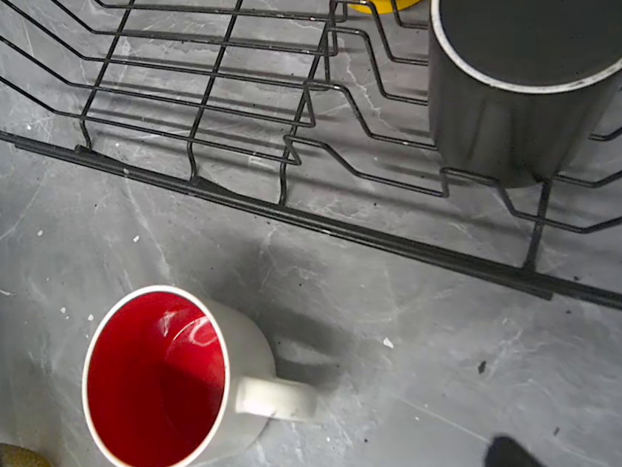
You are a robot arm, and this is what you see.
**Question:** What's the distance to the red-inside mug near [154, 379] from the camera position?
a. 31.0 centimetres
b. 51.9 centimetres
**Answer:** a

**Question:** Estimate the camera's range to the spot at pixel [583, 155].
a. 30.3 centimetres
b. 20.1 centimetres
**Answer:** a

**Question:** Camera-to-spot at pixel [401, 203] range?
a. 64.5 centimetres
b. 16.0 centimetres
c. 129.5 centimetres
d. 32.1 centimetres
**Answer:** d

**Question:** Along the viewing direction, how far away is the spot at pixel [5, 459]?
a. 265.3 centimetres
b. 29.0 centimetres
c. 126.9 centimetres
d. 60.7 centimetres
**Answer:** b

